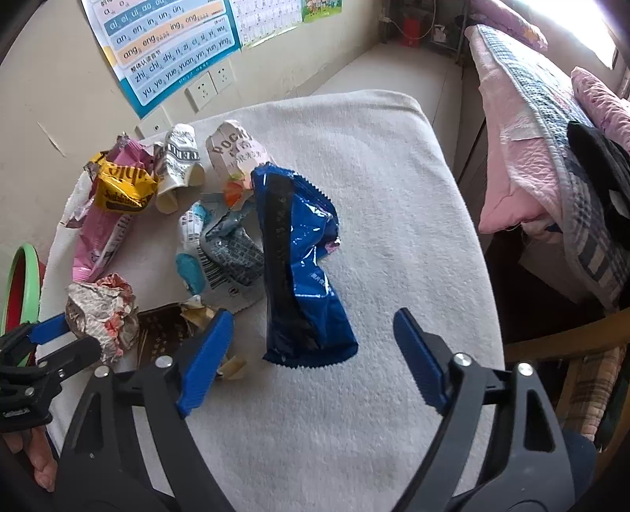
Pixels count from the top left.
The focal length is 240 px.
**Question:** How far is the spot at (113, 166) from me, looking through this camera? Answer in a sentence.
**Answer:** The depth is 14.7 centimetres.

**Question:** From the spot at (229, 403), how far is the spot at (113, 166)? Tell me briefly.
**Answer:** Straight line: 21.0 centimetres.

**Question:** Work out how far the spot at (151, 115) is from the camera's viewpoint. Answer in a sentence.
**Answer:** That's 43.2 centimetres.

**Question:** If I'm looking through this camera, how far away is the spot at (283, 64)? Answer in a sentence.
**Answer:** The depth is 75.0 centimetres.

